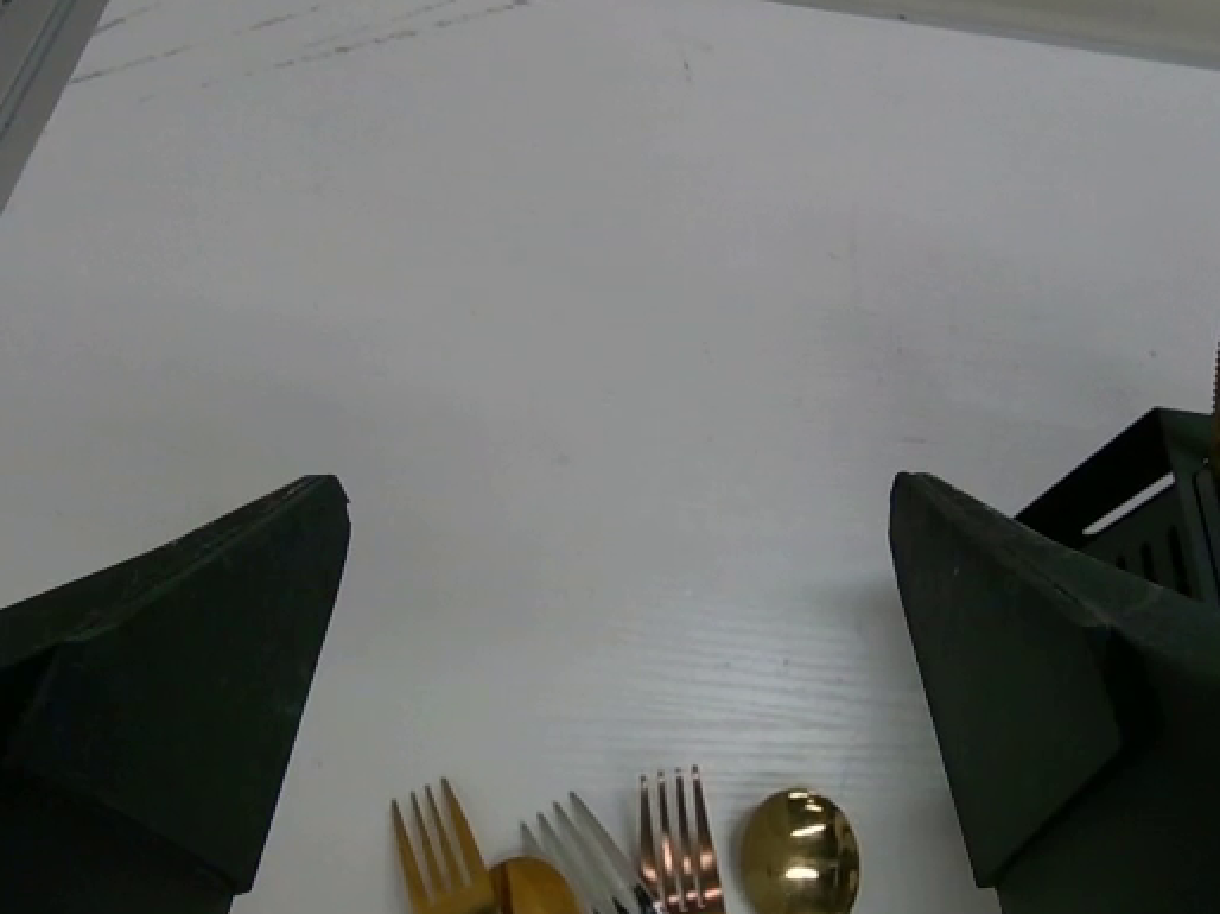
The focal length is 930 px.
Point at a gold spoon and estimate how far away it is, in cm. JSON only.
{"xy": [801, 865], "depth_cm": 28.9}
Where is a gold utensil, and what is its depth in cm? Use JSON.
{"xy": [454, 900], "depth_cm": 27.7}
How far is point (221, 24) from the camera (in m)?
0.459
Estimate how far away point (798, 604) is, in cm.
35.1
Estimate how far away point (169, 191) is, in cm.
40.6
